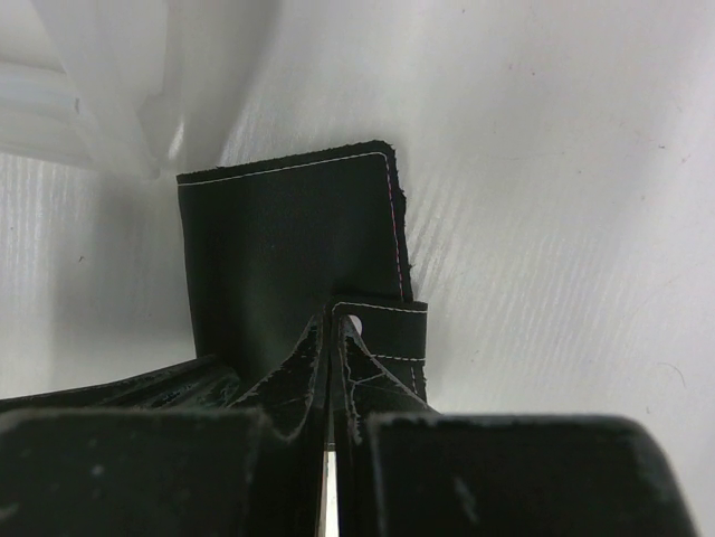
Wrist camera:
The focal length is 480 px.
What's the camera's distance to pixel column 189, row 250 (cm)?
Around 17.0 centimetres.
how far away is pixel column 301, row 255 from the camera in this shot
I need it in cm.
Around 16.7 centimetres.
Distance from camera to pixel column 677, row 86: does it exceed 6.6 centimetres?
Yes.
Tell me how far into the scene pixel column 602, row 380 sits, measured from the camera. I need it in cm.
Around 18.8 centimetres.
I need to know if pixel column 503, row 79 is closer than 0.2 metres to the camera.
Yes.
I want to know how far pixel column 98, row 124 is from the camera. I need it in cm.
Around 11.6 centimetres.
